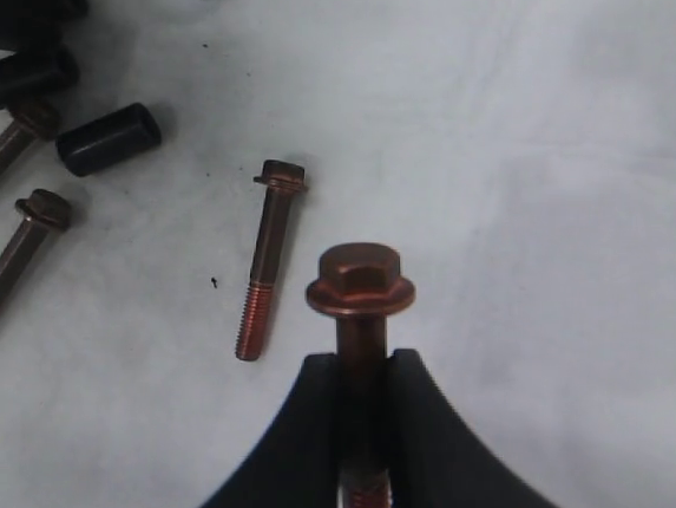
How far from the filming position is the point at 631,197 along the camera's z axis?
19.9 cm

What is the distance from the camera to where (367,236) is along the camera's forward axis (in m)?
0.212

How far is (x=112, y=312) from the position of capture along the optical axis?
0.224 meters

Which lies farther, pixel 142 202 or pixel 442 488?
pixel 142 202

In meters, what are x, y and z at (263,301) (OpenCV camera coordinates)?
(-0.027, 0.017, 0.214)

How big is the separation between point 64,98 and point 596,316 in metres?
0.213

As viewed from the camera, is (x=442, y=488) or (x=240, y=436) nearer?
(x=442, y=488)

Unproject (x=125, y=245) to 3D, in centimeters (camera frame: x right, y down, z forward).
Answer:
(-8.0, -0.4, 22.3)

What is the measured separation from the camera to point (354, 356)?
0.104 metres

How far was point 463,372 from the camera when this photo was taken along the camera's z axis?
0.209m

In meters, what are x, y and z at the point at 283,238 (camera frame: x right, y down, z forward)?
(-0.020, -0.006, 0.214)

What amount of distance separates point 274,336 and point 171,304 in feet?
0.133

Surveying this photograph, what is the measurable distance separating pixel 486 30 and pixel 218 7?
101 millimetres

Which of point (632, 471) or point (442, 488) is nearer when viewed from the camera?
point (442, 488)

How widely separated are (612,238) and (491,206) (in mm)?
43

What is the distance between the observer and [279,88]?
0.710 feet

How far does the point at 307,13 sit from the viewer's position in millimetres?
215

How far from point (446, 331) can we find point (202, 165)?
11.0 cm

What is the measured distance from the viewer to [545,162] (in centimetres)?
20.3

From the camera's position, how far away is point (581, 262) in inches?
7.96

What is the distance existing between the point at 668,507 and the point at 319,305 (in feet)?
0.560
